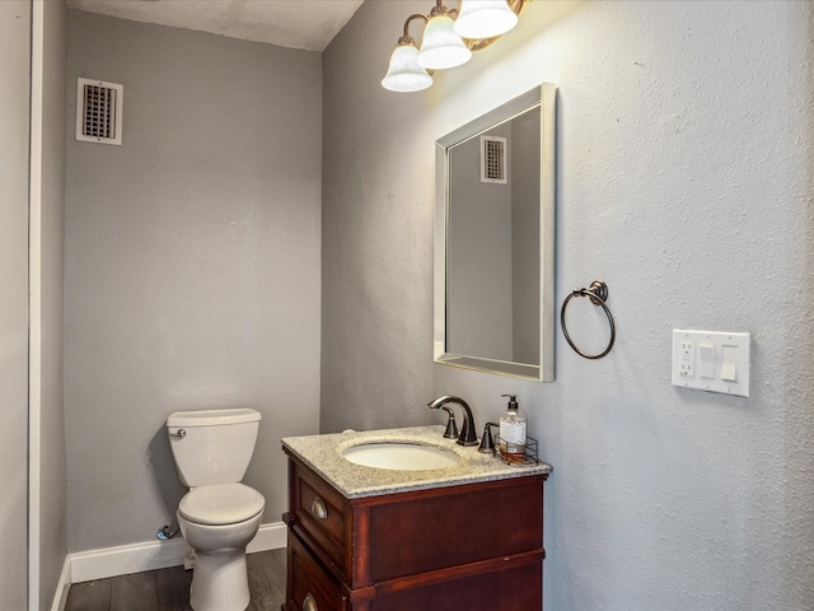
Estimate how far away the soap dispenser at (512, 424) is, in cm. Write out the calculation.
Endpoints: (513, 394), (512, 461)
True size ≈ 16.6 cm
Size in pixels = √((513 − 512)² + (461 − 394)²) = 67 px
Focal length ≈ 620 px
Distance = focal length × true size ÷ size in pixels = 620 × 16.6 ÷ 67 = 153.6 cm
